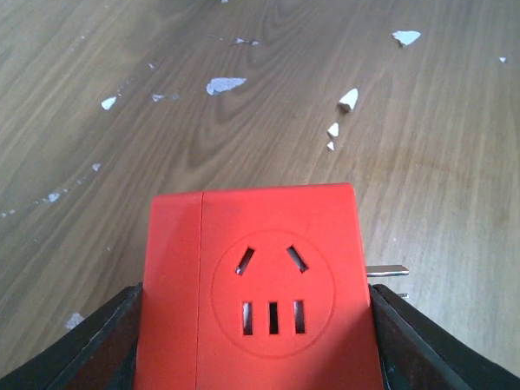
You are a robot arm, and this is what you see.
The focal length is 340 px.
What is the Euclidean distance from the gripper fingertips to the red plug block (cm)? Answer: 1.2 centimeters
